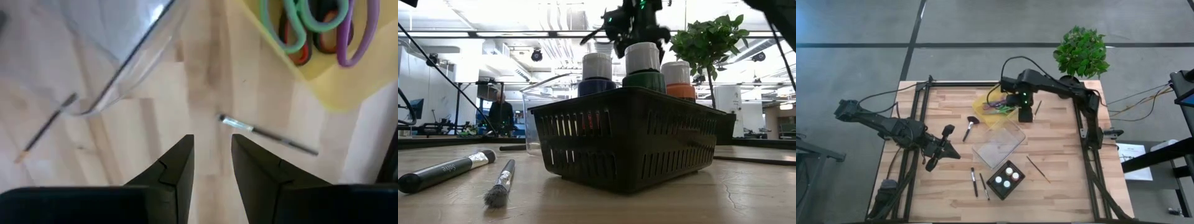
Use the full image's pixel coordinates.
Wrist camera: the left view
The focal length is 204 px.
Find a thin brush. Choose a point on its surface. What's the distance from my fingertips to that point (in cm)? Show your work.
Where the fingertips would meet: pixel (218, 146), depth ~ 10.9 cm
Thin brush: pixel (267, 135), depth ~ 27.7 cm
Forward = object depth - fingertip depth = 27.7 - 10.9 = 16.8 cm
Right of the fingertips ~ 8.4 cm
Down from the fingertips ~ 1.4 cm
Distance = sqrt(forward**2 + right**2 + down**2) = sqrt(16.8**2 + 8.4**2 + 1.4**2) = 18.8 cm
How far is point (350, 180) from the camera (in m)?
0.305
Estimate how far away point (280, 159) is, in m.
0.076
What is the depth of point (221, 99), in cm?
26.0
